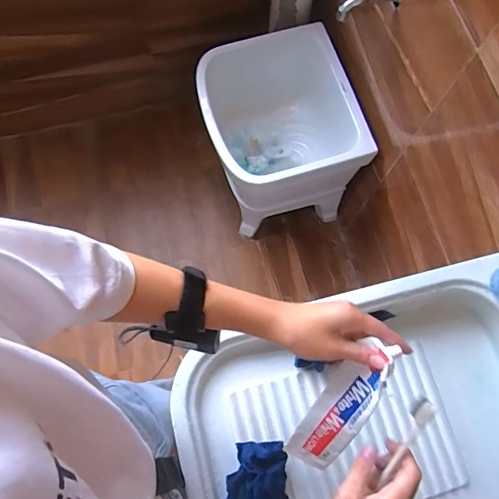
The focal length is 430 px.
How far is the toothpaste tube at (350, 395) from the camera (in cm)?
45.4
